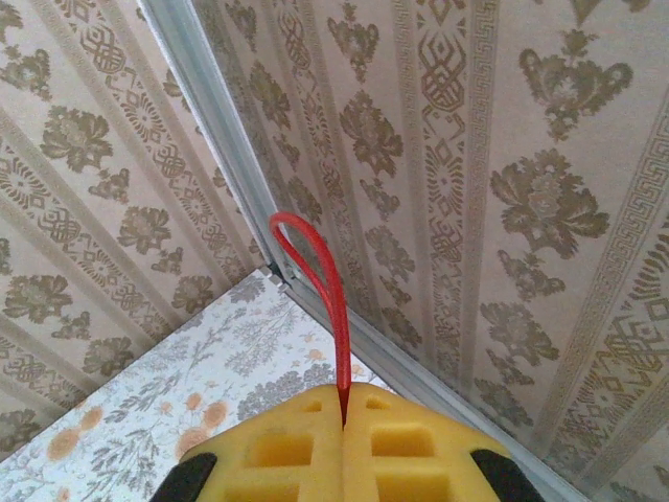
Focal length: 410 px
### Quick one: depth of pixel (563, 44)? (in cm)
approx. 17.0 centimetres

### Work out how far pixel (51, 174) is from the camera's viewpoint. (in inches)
approx. 16.7 inches

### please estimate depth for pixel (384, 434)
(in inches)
approx. 2.8 inches

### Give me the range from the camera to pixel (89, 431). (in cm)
approx. 51.8 centimetres

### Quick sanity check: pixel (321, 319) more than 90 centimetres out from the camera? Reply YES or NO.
NO

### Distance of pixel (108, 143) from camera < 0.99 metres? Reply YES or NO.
YES

